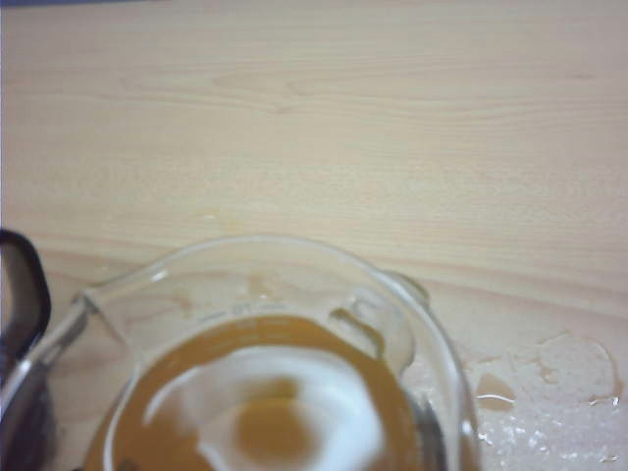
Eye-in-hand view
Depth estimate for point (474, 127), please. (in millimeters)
Close to 220 millimeters.
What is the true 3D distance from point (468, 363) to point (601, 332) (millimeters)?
Close to 41 millimeters.
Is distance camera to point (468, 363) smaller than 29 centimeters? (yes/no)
yes
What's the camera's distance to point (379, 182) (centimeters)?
Maybe 19.3 centimeters.
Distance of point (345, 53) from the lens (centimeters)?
30.5 centimeters or so.
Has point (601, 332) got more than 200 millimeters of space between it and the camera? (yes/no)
no
